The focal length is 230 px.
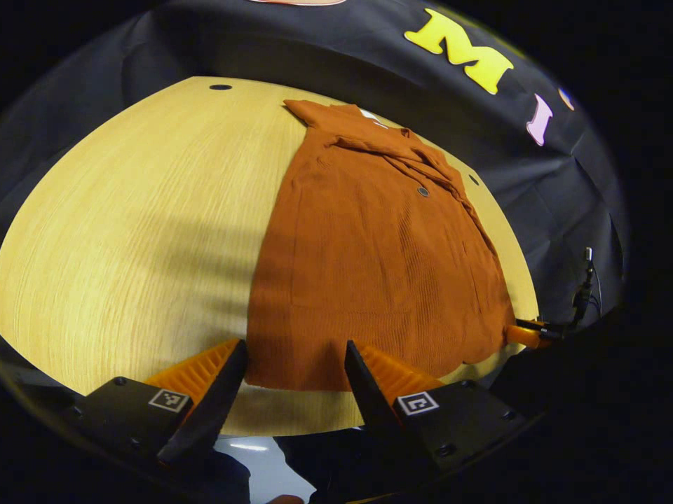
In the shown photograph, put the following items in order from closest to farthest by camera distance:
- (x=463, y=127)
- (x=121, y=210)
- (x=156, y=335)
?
(x=156, y=335)
(x=121, y=210)
(x=463, y=127)

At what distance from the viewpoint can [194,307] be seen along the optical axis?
0.411 feet

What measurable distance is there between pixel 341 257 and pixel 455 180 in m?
0.40

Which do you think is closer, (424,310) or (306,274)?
(306,274)

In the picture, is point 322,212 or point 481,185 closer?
point 322,212

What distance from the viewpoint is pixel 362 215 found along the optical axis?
0.24m

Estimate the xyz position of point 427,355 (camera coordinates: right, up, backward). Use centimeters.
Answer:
(9.0, -10.9, -18.0)

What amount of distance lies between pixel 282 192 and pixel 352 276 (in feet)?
0.37

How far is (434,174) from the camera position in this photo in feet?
1.27

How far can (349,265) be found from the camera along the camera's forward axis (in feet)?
0.64

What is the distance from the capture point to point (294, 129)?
295mm

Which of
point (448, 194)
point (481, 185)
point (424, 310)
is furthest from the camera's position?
point (481, 185)

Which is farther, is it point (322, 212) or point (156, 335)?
point (322, 212)

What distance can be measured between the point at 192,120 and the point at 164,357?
338 millimetres

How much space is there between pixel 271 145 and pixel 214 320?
0.24 metres

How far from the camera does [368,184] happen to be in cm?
27.5

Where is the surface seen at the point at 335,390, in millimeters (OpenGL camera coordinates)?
(3, -115, -136)

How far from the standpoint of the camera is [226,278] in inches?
5.74

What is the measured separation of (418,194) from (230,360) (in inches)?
13.29

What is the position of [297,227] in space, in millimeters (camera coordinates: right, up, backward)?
(-34, 25, -193)

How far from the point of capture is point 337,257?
0.634ft

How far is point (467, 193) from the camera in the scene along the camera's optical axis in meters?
0.50

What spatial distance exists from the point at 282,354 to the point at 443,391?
0.348ft
